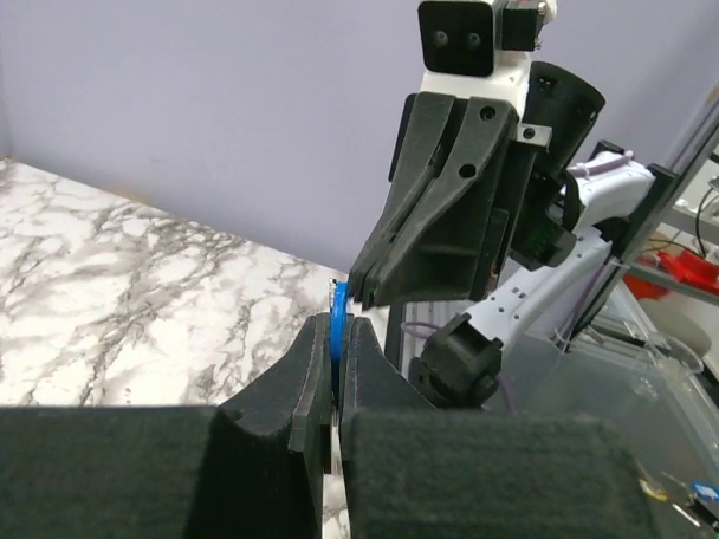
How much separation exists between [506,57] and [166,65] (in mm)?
635

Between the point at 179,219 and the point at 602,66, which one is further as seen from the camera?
the point at 179,219

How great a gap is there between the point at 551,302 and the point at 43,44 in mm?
837

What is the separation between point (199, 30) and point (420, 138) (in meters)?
0.599

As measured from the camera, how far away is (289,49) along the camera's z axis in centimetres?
68.0

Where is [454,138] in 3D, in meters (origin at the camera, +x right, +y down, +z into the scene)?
(0.048, -0.066, 0.233)

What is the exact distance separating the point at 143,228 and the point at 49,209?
138 mm

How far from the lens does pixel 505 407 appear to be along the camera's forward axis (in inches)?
25.86

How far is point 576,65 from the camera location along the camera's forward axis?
2.073ft

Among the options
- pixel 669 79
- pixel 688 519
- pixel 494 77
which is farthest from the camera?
pixel 669 79

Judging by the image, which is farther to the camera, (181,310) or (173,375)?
(181,310)

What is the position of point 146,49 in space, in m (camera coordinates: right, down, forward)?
(-0.326, -0.337, 0.705)

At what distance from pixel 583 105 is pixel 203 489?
0.336 m

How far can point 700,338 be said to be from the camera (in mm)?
2128

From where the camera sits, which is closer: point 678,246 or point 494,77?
point 494,77

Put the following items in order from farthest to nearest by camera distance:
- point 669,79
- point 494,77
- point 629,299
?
point 629,299 → point 669,79 → point 494,77

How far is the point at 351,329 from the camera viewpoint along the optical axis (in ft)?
0.435

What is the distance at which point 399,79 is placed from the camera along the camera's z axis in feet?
2.234

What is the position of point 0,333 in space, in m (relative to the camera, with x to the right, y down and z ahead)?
(-0.394, 0.071, 0.506)

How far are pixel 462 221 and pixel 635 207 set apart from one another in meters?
0.379

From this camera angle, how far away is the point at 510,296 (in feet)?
1.727

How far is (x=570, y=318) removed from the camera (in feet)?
2.684

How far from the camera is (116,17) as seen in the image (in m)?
0.688
